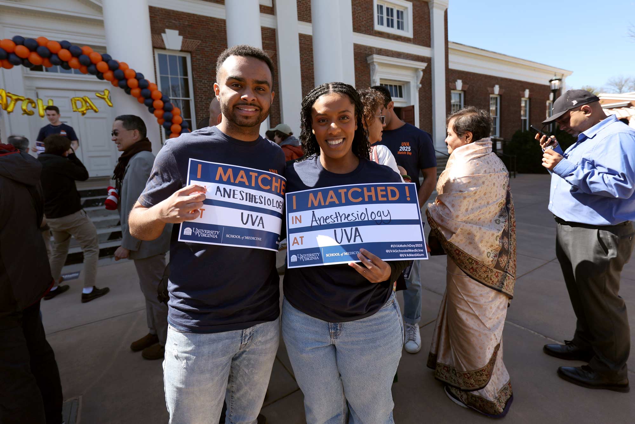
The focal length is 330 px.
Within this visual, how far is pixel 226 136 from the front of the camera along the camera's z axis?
141 cm

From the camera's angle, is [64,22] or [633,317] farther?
[64,22]

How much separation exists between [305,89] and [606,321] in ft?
32.5

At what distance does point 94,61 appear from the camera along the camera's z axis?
580 cm

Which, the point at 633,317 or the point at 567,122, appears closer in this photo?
the point at 567,122

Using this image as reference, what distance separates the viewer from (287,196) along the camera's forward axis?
1471 mm

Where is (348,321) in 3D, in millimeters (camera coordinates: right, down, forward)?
(130, 454, 1390)

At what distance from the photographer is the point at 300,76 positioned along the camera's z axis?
10.2 meters

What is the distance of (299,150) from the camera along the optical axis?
12.5 feet

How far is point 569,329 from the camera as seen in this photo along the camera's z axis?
307 cm

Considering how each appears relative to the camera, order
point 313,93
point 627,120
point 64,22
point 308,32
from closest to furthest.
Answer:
point 313,93 < point 627,120 < point 64,22 < point 308,32

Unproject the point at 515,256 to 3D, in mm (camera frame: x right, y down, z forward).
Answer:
(1267, 285, 2143)

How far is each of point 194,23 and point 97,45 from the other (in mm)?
2437

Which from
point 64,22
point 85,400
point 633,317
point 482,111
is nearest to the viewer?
point 482,111

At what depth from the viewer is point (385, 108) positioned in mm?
2764

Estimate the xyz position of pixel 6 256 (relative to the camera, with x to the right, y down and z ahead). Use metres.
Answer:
(-1.63, 0.23, 1.75)

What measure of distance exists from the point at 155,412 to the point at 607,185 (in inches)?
130

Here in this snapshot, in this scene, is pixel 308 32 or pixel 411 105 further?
pixel 411 105

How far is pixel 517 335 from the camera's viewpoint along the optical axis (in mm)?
3018

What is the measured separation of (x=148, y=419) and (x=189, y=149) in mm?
1985

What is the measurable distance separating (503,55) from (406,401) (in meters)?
20.1

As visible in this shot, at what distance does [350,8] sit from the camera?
1064 centimetres

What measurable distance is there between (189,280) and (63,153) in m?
4.09
